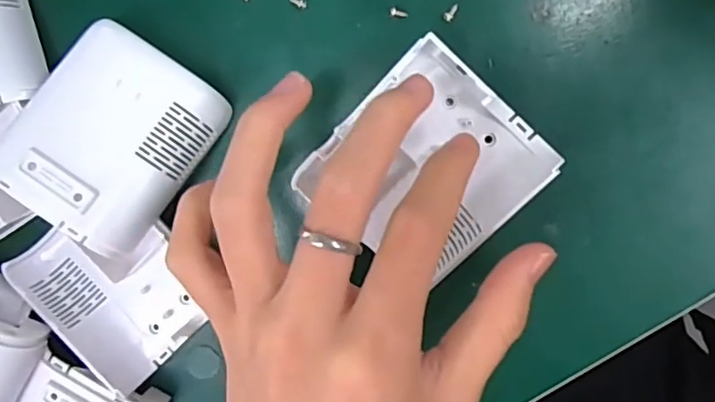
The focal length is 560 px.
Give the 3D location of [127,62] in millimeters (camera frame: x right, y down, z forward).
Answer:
(-91, -55, 218)

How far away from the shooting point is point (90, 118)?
212 millimetres

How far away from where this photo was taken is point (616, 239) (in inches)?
9.04

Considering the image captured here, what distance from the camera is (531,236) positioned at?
0.23m

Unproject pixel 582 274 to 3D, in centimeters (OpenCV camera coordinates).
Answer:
(9.4, 3.0, 23.5)

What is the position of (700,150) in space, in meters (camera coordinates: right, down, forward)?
(0.139, -0.021, 0.226)

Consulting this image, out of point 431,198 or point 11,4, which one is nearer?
point 431,198

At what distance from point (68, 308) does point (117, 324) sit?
0.02 m

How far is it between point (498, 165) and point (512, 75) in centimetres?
3.7

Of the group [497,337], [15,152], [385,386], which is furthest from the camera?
[15,152]

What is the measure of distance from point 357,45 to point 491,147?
2.71 inches

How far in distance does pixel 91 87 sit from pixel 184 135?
0.04m

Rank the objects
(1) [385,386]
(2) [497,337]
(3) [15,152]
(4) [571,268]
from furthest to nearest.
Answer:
1. (4) [571,268]
2. (3) [15,152]
3. (2) [497,337]
4. (1) [385,386]

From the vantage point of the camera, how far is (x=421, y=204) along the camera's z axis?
0.17 metres

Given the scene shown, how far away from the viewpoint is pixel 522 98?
22.2cm

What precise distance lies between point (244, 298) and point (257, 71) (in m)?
0.10

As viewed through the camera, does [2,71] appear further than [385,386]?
Yes

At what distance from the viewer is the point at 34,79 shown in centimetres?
23.4

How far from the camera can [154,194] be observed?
218 mm

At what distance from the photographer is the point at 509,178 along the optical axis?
212 mm

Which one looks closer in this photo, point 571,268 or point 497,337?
point 497,337

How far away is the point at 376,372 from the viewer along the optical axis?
147 millimetres
